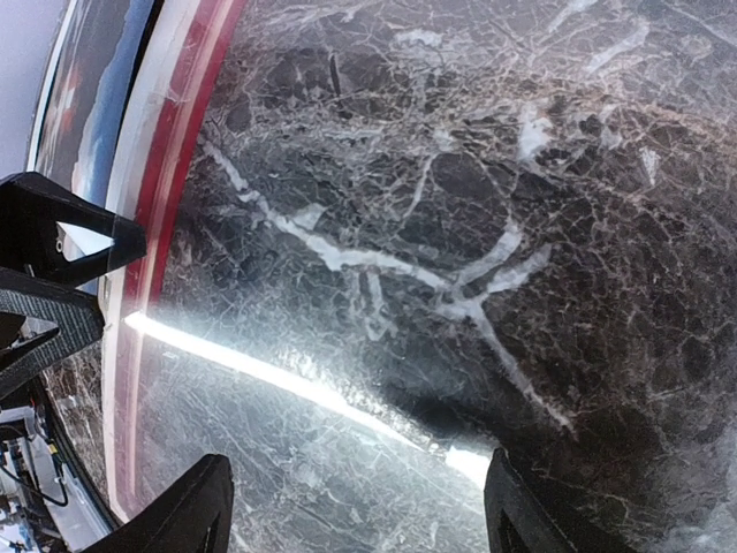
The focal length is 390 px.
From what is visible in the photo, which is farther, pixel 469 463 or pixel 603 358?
pixel 469 463

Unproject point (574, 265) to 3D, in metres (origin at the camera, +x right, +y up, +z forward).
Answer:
(0.052, 0.003, 0.086)

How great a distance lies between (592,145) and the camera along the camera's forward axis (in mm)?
81

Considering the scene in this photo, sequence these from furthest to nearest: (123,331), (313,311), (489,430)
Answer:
(123,331) > (313,311) > (489,430)

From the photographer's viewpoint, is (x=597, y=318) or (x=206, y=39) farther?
(x=206, y=39)

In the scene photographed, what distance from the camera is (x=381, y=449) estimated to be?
4.67 inches

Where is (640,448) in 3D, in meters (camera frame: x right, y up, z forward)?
(0.072, -0.043, 0.076)

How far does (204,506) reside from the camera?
7.6cm

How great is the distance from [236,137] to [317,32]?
53 millimetres

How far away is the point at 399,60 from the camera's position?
0.11 meters

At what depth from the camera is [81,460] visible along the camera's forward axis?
33.4cm

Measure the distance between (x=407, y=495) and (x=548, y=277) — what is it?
8.1 centimetres

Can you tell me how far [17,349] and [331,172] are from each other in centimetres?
13.2

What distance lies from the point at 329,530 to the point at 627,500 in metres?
0.11

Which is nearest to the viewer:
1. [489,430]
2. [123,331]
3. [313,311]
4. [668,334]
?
[668,334]

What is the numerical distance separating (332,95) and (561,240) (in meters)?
0.09

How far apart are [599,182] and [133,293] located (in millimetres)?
204

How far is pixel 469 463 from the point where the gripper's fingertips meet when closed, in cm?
3.3

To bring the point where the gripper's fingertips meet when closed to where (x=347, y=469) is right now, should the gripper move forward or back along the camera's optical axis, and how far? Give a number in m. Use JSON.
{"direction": "forward", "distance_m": 0.033}

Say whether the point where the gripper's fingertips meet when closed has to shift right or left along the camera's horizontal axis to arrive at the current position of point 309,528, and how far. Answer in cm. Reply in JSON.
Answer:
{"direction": "left", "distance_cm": 2.0}

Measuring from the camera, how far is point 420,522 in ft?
0.37

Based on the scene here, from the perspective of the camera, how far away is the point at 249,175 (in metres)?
0.14

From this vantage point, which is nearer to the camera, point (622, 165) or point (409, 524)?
point (622, 165)

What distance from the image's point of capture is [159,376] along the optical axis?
19.5 centimetres

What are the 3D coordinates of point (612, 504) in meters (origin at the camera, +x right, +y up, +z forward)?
(0.069, -0.061, 0.079)

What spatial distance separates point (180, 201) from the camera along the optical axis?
6.86 inches

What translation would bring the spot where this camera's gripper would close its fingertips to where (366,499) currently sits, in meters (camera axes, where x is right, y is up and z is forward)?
(0.003, -0.025, 0.030)
